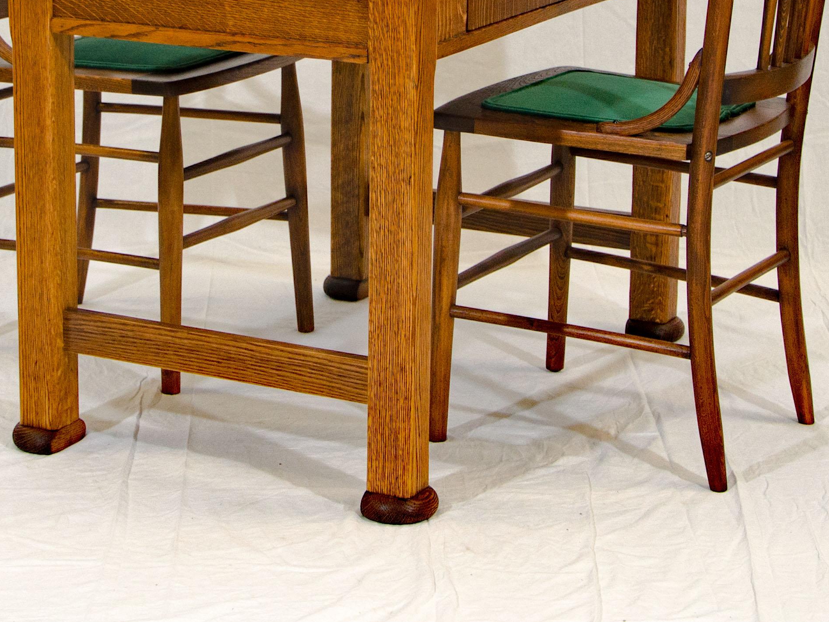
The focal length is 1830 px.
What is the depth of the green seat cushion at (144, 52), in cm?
326.8
